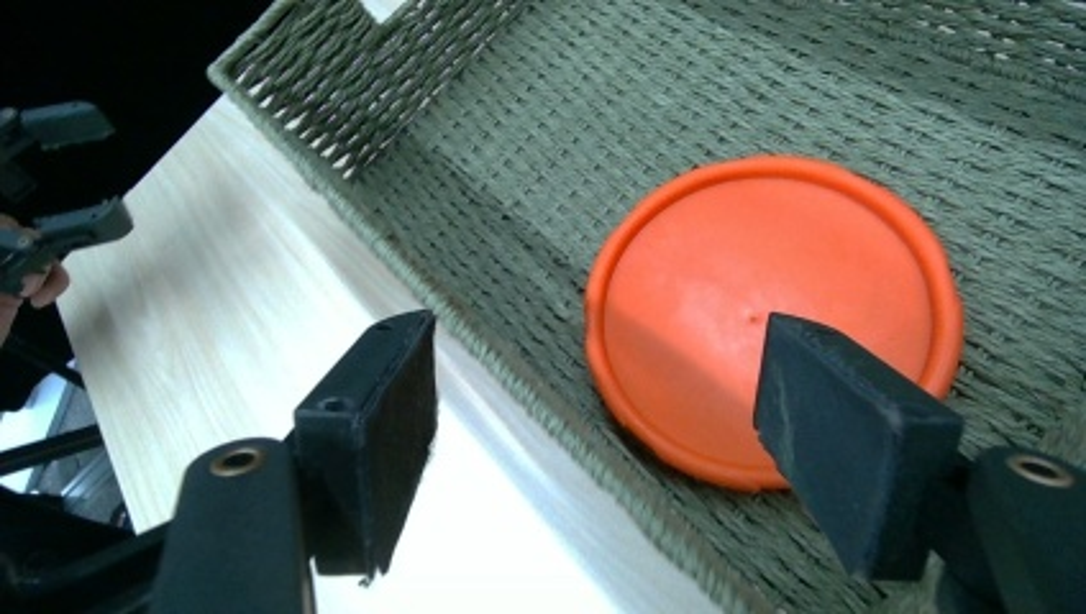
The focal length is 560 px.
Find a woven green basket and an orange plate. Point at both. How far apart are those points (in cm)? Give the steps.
Woven green basket: at (485, 121), depth ≈ 36.5 cm
Orange plate: at (772, 234), depth ≈ 24.8 cm
Offset in the image plane ≈ 16.6 cm
Depth offset = 36.5 − 24.8 = 11.7 cm
Total distance = √(offset in the image plane² + depth offset²) = √(16.6² + 11.7²) = 20.3 cm
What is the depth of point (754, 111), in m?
0.297
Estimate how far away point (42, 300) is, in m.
0.403
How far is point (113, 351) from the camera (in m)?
0.433
